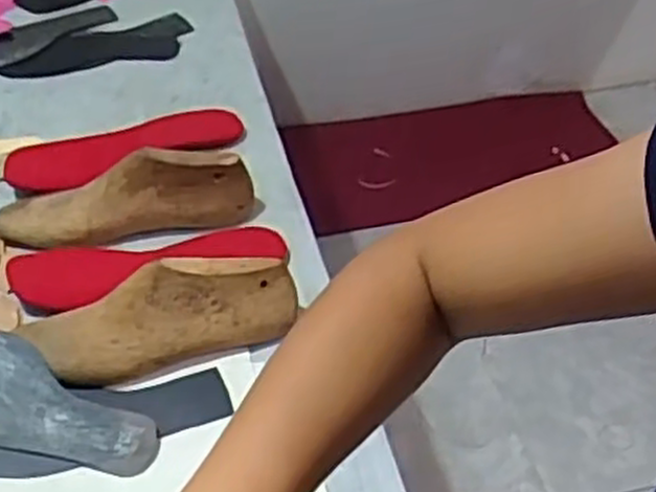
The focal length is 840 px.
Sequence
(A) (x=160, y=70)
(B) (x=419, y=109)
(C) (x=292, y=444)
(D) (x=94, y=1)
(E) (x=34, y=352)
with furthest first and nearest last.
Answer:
(B) (x=419, y=109)
(D) (x=94, y=1)
(A) (x=160, y=70)
(E) (x=34, y=352)
(C) (x=292, y=444)

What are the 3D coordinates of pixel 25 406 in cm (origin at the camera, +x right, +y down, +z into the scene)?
(-23.3, 12.4, 63.8)

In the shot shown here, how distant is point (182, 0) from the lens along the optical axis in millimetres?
1145

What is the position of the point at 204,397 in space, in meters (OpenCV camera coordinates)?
(-0.098, 0.120, 0.663)

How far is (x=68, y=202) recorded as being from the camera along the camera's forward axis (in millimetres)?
776

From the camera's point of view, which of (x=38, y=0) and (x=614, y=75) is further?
(x=614, y=75)

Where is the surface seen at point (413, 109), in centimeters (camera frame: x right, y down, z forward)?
(23.3, -37.2, 230.0)

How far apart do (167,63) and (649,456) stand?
3.681 feet

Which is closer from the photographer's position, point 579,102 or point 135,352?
point 135,352

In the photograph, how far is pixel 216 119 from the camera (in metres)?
0.924

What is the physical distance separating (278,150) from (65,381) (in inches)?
14.24

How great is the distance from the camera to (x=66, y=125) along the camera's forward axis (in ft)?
2.974

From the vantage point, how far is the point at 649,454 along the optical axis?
155.6 cm

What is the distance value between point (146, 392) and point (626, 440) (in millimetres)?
1154

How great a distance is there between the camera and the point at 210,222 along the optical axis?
2.644 ft

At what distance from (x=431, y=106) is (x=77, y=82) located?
149.2 centimetres

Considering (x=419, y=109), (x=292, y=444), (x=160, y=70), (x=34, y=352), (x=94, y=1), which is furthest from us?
(x=419, y=109)

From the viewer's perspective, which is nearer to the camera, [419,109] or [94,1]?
[94,1]

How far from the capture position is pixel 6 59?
102.7cm

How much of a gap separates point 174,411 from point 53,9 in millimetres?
699

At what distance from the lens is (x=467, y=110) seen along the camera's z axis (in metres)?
2.327

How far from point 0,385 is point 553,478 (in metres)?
1.120

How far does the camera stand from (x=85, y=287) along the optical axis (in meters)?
0.725
